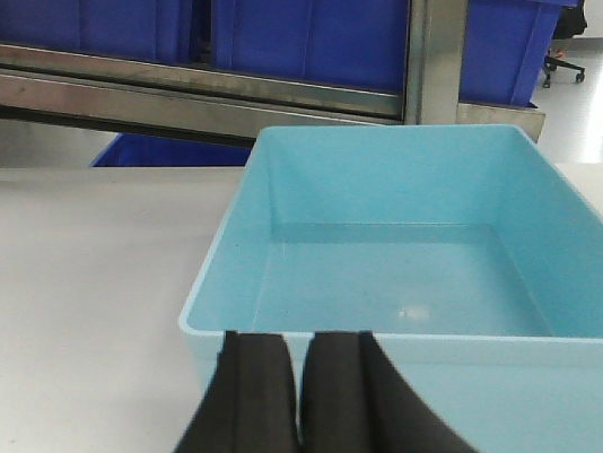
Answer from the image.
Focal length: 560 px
Depth to the spot at pixel column 213, row 316, please.
=> 299 mm
how about the turquoise bin at column 396, row 272, is it farther than 190 mm from the camera
=> Yes
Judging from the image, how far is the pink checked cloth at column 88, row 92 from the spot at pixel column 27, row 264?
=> I can't spot any pink checked cloth.
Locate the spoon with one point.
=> I can't tell, because I don't see any spoon.
